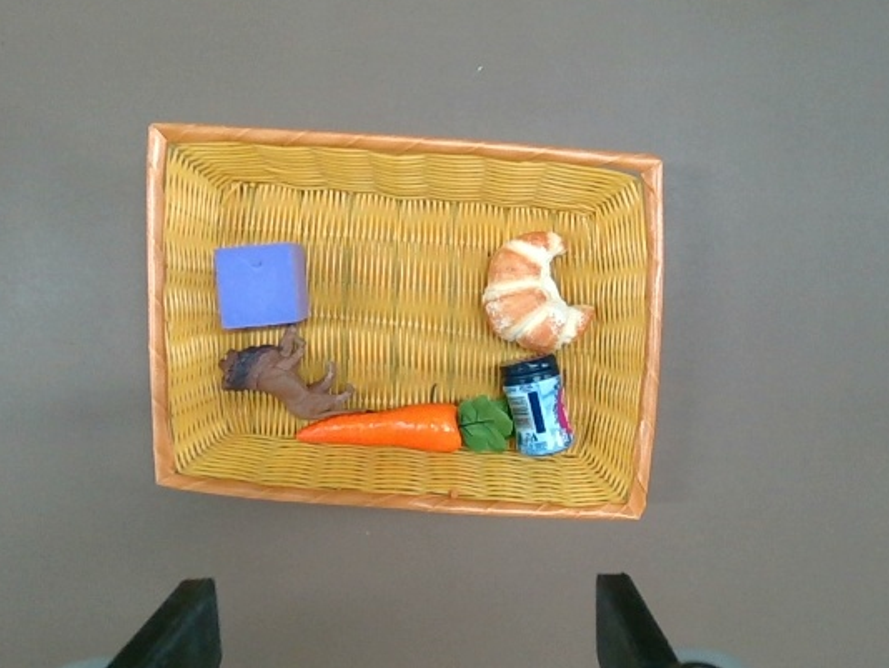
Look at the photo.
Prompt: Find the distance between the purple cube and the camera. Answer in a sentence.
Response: The depth is 493 millimeters.

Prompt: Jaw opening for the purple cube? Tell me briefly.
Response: About 66 millimeters across.

